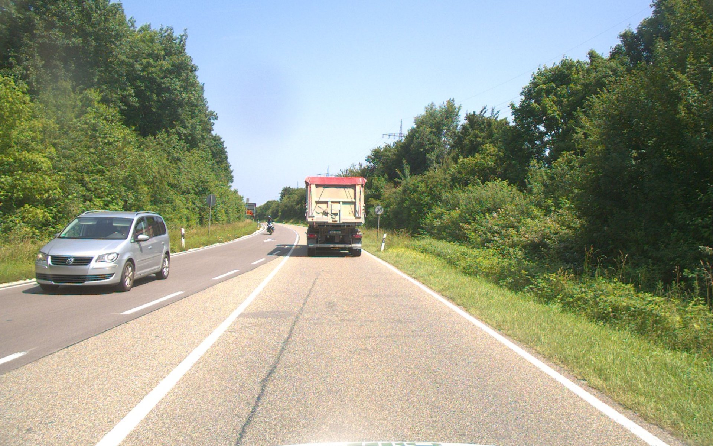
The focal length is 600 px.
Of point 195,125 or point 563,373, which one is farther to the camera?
point 195,125

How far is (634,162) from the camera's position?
15346mm

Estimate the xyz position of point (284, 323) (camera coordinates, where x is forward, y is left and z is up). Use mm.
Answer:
(9270, 1200, -1526)

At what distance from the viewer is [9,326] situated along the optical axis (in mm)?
8651

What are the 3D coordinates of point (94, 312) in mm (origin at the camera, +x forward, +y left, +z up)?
(9975, 4458, -1477)

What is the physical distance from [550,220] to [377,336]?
1732 centimetres

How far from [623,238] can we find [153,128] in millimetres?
56682

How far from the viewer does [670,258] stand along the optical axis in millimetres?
13418

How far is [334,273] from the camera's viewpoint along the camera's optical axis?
59.9 ft

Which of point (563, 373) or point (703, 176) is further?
point (703, 176)

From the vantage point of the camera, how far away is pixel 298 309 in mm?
10801

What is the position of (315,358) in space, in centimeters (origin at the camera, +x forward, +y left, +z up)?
(701, 54, -155)

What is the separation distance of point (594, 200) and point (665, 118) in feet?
11.7

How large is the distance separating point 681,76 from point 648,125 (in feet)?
10.2

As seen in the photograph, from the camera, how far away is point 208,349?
7.27 metres

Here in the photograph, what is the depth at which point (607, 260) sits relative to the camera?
1646 centimetres

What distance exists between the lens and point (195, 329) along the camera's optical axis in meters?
8.53

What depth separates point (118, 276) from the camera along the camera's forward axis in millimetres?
12961

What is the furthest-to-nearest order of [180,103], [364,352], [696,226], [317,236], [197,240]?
[180,103], [197,240], [317,236], [696,226], [364,352]

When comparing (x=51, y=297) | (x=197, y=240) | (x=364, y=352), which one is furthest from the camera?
(x=197, y=240)

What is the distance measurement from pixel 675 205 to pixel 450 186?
107 feet

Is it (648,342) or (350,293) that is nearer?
(648,342)

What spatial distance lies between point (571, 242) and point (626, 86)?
5444mm
